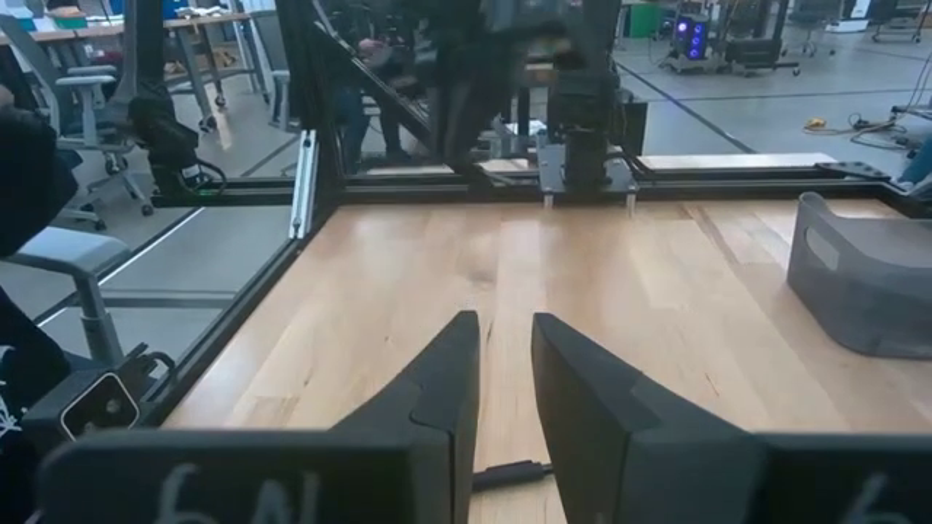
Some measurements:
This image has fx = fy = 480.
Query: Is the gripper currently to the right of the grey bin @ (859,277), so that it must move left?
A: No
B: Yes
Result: A
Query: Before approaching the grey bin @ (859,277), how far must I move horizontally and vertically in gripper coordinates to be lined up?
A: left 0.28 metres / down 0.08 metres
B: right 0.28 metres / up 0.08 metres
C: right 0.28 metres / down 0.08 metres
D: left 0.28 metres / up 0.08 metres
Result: C
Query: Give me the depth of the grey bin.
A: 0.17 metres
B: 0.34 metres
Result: B
